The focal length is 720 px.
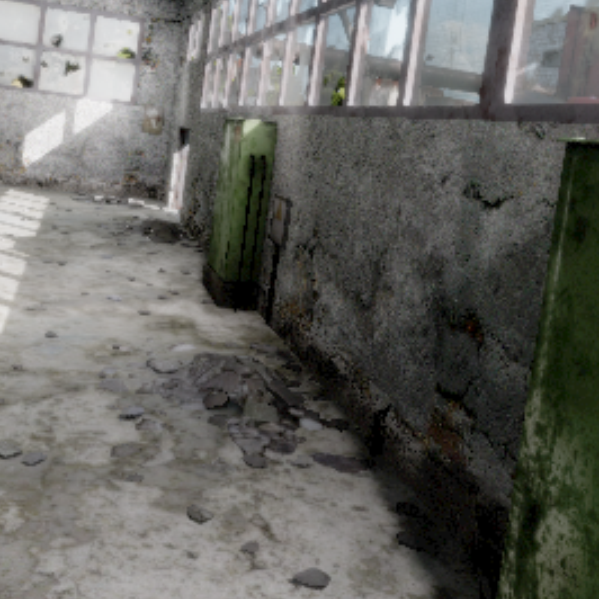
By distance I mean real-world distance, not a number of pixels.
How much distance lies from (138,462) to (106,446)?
12.5 inches

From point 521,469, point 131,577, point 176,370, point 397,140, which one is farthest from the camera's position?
point 176,370

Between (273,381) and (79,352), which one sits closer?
(273,381)

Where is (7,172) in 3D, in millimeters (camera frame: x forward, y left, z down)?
(19429, 7957, -3563)

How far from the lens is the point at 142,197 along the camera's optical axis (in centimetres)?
2063

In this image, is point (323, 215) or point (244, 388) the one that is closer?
point (244, 388)

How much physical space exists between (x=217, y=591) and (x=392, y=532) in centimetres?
126

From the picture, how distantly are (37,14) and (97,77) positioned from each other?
1663cm

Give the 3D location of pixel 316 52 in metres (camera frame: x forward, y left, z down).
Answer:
(8.01, -0.20, -2.88)

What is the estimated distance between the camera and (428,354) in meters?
5.13

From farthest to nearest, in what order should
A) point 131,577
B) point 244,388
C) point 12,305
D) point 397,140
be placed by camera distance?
point 12,305, point 244,388, point 397,140, point 131,577

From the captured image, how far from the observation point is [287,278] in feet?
27.7

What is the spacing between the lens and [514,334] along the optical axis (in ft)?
13.7

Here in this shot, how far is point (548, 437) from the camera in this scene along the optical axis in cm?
314

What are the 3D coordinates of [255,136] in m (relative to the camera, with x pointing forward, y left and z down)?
(9.10, 0.57, -2.15)

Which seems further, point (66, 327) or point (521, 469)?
point (66, 327)

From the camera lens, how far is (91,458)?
5153mm

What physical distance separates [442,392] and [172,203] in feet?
49.9

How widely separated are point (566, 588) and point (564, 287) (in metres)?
1.17

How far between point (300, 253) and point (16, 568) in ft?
15.5

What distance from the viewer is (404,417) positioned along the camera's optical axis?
5461mm

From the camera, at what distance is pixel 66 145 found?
19.7m

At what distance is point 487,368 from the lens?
4.42 meters
